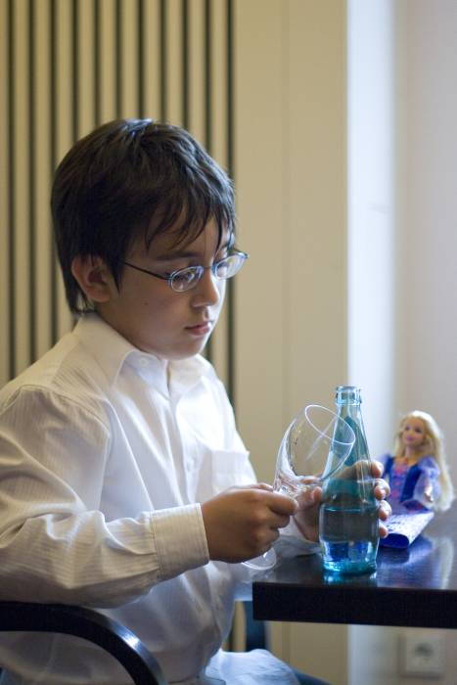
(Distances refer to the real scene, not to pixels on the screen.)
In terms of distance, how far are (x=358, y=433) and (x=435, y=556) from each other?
8.0 inches

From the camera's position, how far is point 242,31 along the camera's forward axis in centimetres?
203

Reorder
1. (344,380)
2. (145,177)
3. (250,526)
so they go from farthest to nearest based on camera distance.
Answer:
(344,380) > (145,177) > (250,526)

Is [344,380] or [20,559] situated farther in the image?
[344,380]

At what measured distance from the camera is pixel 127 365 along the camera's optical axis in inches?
54.1

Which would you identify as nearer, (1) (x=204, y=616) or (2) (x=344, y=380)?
(1) (x=204, y=616)

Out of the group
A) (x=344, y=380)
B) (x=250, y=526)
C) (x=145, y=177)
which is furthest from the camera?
(x=344, y=380)

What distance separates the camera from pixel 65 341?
1.36 metres

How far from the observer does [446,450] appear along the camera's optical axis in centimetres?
225

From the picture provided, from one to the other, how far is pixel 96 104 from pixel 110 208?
36.3 inches

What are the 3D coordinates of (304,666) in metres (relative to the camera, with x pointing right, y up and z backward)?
(0.17, -0.71, -2.02)

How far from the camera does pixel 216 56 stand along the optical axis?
81.0 inches

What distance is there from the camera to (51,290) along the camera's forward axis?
7.17 feet

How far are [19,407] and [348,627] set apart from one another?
1109 millimetres

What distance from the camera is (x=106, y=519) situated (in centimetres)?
128

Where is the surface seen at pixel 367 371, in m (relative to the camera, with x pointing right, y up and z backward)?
(0.31, -0.06, -2.06)

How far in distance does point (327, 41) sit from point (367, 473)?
1.21 m

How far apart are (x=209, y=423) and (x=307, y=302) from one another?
1.70 feet

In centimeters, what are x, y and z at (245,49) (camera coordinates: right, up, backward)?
(4, 64, -202)

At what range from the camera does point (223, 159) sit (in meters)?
2.06

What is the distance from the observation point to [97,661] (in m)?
1.24

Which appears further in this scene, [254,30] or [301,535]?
[254,30]

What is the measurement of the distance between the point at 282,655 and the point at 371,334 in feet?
2.43
